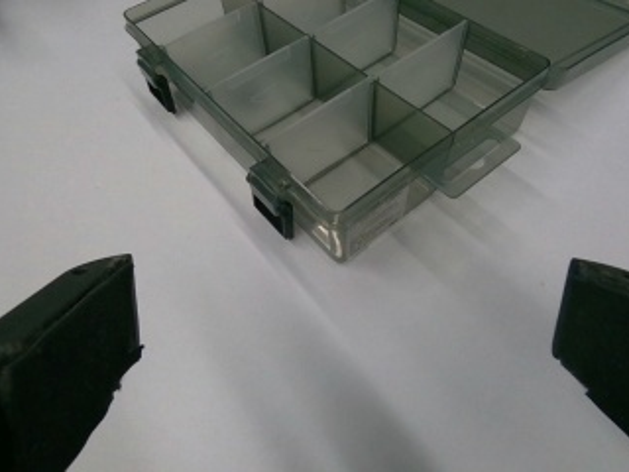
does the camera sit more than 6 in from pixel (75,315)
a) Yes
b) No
b
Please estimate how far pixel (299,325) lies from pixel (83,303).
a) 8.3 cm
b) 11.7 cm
b
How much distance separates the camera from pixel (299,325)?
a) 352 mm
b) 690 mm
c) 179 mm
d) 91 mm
c
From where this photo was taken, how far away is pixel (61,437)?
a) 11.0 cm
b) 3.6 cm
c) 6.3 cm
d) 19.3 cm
c
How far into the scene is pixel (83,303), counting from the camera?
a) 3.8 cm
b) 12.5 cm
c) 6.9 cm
c
